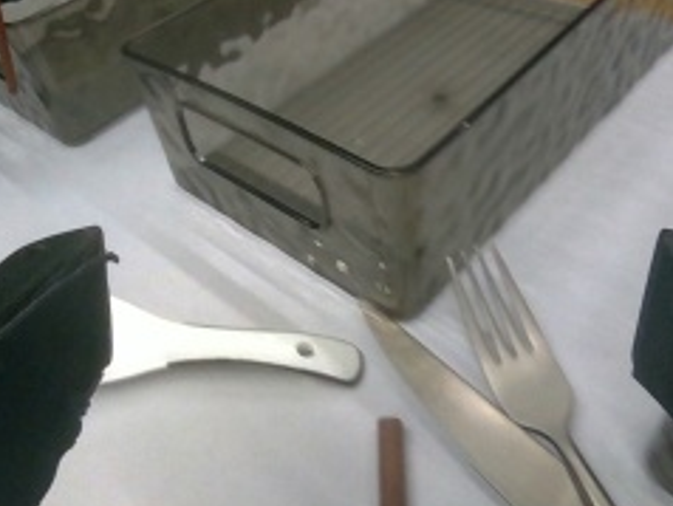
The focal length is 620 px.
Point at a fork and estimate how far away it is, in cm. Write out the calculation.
Position in the image: (524, 374)
Endpoints: (520, 425), (573, 397)
Apparent size = √((573 − 520)² + (425 − 397)²) = 60 px
Physical size ≈ 2.0 cm
Depth = focal length × physical size ÷ apparent size = 620 × 2.0 ÷ 60 = 20.7 cm
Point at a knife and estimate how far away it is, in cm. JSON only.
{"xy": [521, 470], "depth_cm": 18.5}
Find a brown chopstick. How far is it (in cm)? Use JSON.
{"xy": [9, 74], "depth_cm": 33.8}
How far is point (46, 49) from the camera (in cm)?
31.1
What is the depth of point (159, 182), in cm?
31.5
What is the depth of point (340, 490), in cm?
19.2
